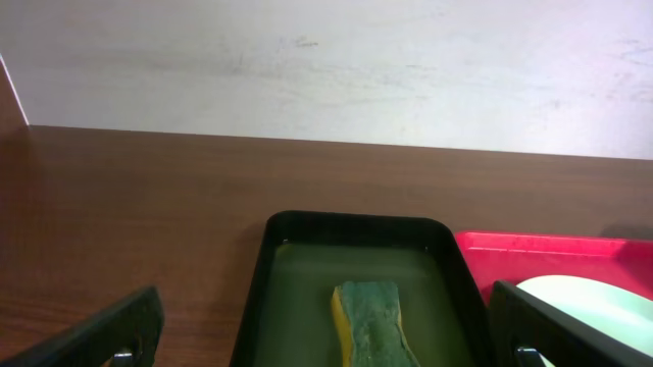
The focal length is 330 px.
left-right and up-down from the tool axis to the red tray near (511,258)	right by 0.205 metres, down by 0.163 metres
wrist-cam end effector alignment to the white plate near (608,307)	right by 0.262 metres, down by 0.165 metres
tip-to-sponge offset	right by 0.031 metres, down by 0.133 metres, forward by 0.120 metres
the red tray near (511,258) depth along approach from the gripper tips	0.222 metres
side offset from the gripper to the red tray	right by 0.205 metres
